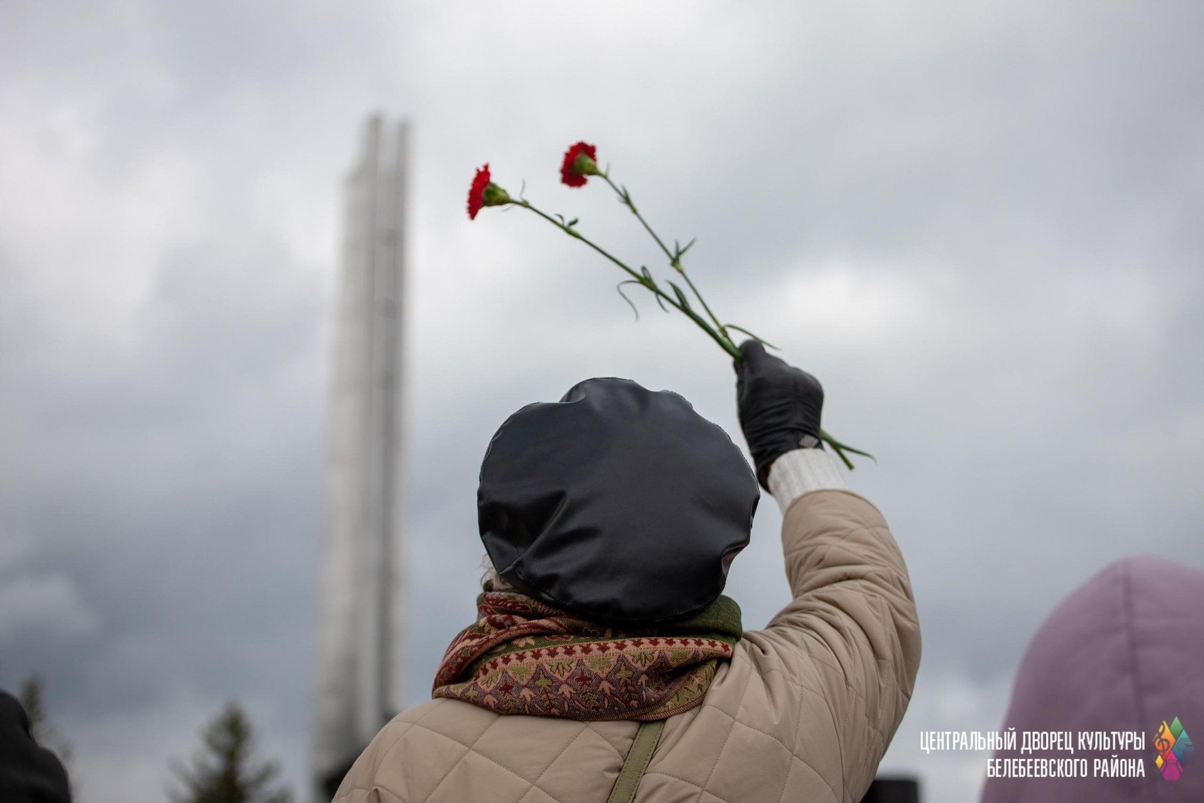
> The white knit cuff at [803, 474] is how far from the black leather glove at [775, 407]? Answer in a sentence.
A string stretched from the black leather glove at [775, 407] to the white knit cuff at [803, 474] would measure 11.1 cm.
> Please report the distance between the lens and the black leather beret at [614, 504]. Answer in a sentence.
The range from the camera to the black leather beret at [614, 504] is 116.6 cm.
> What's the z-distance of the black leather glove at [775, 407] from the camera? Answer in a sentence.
The black leather glove at [775, 407] sits 155.2 cm from the camera.
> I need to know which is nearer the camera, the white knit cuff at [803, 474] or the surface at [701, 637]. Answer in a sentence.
The nearer to the camera, of the white knit cuff at [803, 474] and the surface at [701, 637], is the surface at [701, 637].
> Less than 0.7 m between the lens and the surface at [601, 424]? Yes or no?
No.
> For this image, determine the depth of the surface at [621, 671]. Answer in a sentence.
The range from the camera to the surface at [621, 671] is 115.2 cm.
